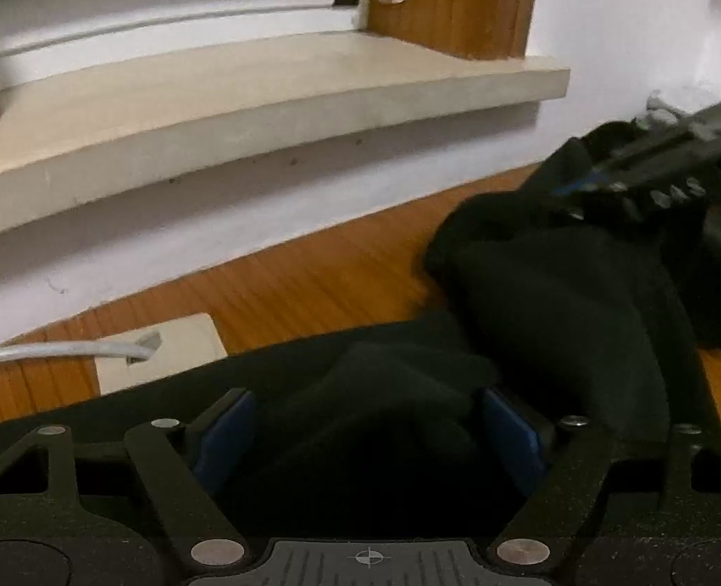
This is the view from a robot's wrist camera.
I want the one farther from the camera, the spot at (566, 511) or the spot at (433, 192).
That's the spot at (433, 192).

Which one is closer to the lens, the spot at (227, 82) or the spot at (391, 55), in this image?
It's the spot at (227, 82).

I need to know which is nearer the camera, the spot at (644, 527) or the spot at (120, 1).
Should be the spot at (644, 527).

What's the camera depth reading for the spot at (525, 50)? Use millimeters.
It's 374 millimeters away.

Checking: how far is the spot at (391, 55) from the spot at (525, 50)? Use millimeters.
That's roughly 121 millimeters.

